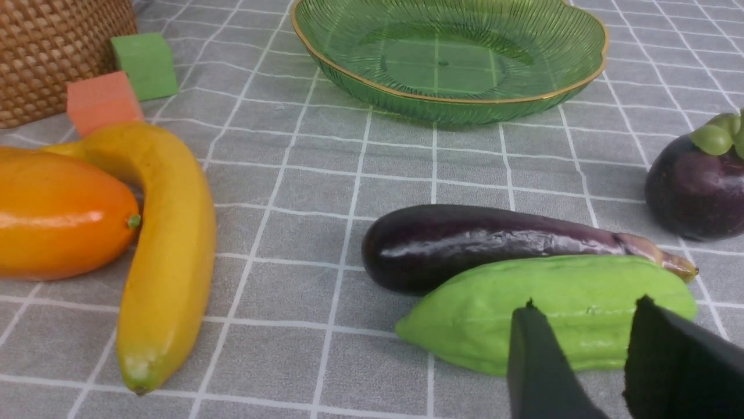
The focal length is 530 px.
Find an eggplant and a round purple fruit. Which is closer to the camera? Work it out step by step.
Eggplant: at (482, 241), depth ~ 23.9 cm
Round purple fruit: at (694, 192), depth ~ 28.3 cm
Comparison: 23.9 < 28.3
Closer to the camera: eggplant
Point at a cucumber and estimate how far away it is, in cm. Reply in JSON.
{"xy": [482, 308], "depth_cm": 21.2}
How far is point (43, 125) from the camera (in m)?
0.361
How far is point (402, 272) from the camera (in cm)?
24.0
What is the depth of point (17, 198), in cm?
23.4
